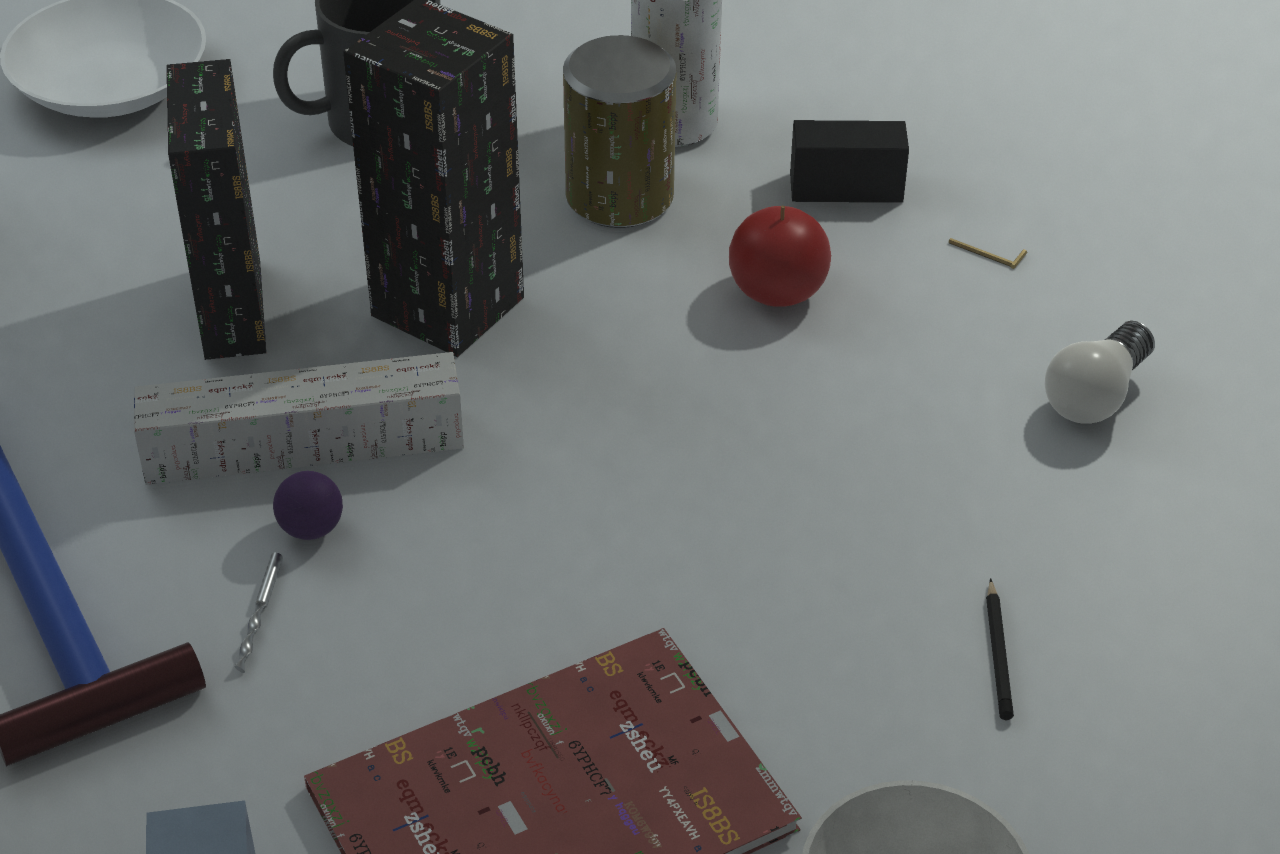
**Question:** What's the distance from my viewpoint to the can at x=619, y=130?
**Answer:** It's roughly 1.42 m from the lens.

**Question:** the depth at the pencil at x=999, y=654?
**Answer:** Maybe 1.20 m.

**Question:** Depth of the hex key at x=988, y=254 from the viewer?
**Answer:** Roughly 1.46 m from the viewpoint.

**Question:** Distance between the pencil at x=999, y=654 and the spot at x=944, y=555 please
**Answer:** It's about 0.08 m.

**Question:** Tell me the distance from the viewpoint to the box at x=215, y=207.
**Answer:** It's 1.30 m away.

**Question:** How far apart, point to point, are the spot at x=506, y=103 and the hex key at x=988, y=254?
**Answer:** Somewhere around 0.35 m.

